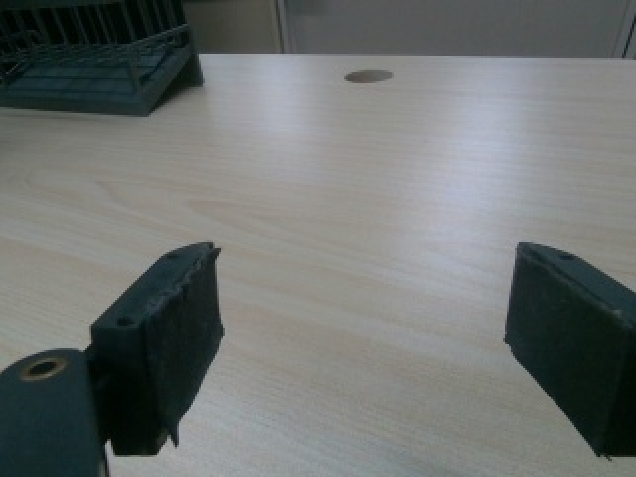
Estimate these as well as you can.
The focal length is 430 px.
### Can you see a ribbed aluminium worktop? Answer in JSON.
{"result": false}

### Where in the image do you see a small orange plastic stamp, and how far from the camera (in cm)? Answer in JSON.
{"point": null, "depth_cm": null}

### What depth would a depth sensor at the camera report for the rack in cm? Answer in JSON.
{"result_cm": 46.2}

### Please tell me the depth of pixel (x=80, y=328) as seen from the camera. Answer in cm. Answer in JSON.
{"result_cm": 18.9}

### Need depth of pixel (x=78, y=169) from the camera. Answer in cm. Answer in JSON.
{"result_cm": 32.2}

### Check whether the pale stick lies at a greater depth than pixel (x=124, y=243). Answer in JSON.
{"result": null}

